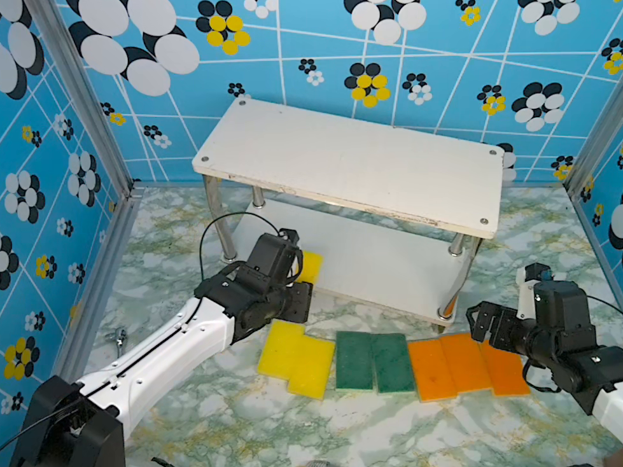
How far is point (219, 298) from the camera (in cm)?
58.6
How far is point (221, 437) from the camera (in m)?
0.84
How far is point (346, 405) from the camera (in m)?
0.88
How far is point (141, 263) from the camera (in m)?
1.08
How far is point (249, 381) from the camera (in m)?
0.90
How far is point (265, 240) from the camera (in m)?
0.65
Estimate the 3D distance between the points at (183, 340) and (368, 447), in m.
0.47
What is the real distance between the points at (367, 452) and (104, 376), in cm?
52.8
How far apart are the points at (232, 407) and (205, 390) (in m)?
0.06
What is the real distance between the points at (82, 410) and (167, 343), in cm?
10.0
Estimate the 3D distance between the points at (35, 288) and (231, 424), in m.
0.46
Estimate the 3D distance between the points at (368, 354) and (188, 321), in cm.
46.6
